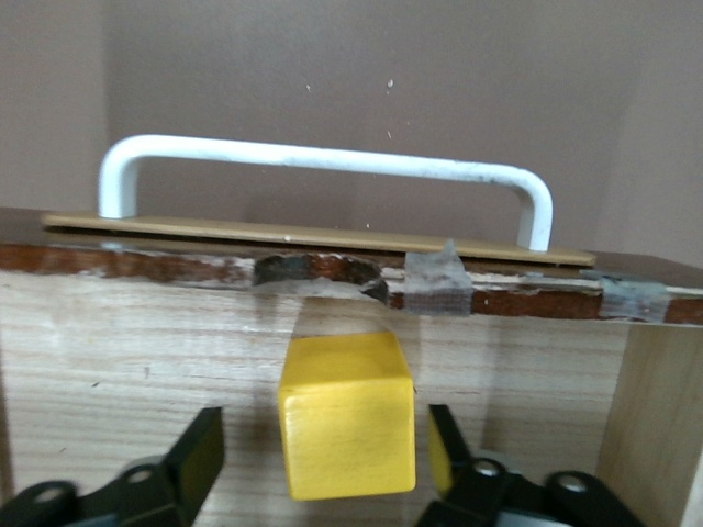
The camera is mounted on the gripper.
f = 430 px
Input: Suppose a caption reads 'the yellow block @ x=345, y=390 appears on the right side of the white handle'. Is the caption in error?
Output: no
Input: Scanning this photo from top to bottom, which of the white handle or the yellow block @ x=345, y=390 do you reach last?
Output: the yellow block
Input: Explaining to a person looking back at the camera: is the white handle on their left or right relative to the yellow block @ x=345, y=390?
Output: right
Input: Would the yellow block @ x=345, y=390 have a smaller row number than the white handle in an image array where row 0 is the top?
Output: no
